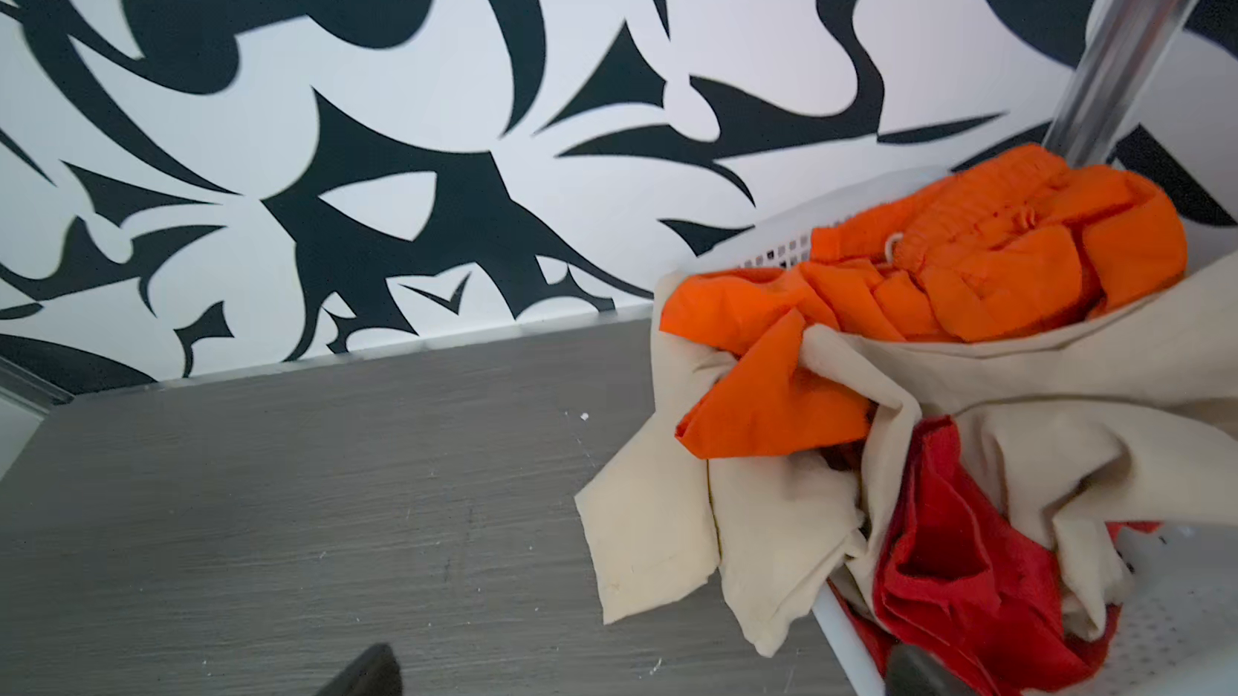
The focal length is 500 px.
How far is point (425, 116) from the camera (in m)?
0.404
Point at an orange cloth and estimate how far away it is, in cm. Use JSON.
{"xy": [1031, 243], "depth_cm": 28.4}
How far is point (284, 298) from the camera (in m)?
0.550
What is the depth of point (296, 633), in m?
0.415
